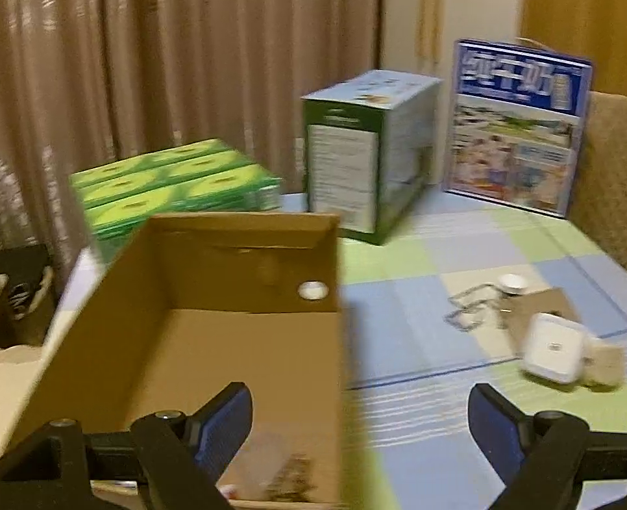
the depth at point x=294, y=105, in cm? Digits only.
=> 154.9
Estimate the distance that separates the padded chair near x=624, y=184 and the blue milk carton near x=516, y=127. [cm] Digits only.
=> 36.2
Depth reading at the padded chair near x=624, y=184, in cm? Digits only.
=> 87.7
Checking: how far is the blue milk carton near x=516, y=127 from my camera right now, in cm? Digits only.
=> 73.2
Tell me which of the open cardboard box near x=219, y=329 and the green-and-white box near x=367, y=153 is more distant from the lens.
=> green-and-white box
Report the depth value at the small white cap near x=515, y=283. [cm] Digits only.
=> 55.4
